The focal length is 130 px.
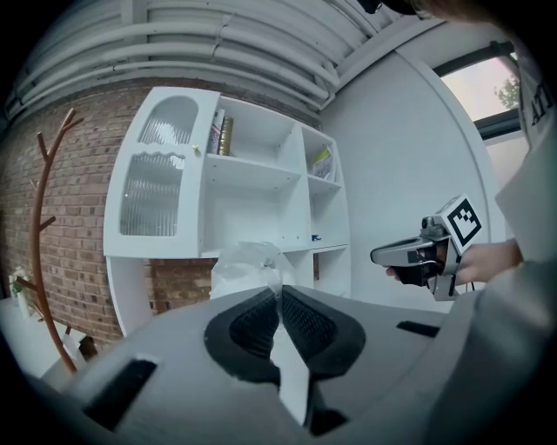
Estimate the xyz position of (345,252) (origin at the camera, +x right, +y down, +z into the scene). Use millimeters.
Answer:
(370, 167, 661)

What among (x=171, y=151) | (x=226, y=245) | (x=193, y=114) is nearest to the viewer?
(x=171, y=151)

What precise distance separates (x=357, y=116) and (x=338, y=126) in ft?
0.717

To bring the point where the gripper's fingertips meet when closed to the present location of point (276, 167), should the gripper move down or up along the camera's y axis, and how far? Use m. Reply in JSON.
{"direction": "up", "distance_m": 0.268}

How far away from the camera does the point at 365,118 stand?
0.817 metres

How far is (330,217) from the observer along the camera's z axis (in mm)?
757

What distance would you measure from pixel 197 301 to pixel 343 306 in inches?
29.93

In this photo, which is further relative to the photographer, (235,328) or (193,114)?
(193,114)

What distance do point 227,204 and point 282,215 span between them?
0.287 meters

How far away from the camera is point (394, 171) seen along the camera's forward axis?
69.3 centimetres

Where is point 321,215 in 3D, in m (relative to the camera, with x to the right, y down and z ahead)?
(0.278, -0.038, 0.817)

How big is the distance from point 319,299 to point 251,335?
0.051 meters

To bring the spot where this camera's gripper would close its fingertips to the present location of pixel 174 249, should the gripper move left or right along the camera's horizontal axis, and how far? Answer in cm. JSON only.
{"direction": "left", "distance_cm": 28.4}

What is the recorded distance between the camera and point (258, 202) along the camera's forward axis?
0.699 meters

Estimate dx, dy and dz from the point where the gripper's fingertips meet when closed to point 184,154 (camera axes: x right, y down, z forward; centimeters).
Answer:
(-29.0, -25.9, 21.3)

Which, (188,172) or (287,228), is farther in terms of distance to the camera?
(287,228)

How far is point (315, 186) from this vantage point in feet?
2.229

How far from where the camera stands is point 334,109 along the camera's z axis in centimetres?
106.2

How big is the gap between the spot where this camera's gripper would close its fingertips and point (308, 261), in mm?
451

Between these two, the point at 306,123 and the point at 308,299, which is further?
the point at 306,123

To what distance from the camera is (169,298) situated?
0.489 m

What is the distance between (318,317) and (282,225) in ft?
2.081

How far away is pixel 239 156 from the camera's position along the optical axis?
0.668m

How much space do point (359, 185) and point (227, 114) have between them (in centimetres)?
100.9

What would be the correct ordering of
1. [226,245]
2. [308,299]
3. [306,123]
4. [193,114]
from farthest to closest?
[306,123]
[226,245]
[193,114]
[308,299]

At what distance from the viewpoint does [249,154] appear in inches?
27.41

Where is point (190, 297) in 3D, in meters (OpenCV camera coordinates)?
(-0.447, 0.387, 0.540)
